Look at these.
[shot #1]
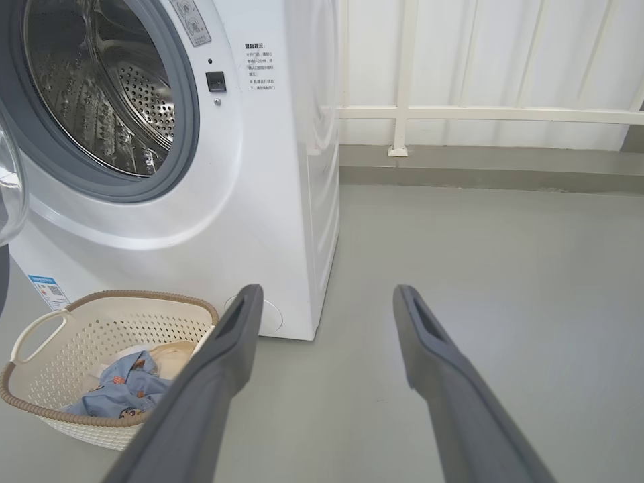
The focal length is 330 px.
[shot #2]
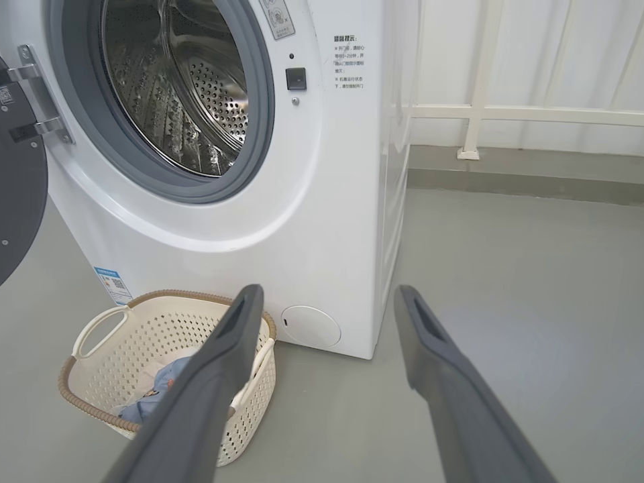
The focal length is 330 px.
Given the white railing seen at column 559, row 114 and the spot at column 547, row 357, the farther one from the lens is the white railing seen at column 559, row 114.
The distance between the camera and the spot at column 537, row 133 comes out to 114.6 cm.
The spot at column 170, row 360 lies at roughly 56.2 cm from the camera.
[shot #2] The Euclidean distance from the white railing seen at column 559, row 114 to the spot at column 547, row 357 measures 78.8 cm.
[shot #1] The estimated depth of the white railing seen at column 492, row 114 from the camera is 110.5 cm.
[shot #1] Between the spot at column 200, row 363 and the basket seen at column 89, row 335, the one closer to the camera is the spot at column 200, row 363.
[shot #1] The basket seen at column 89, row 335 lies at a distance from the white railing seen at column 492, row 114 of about 125.1 cm.
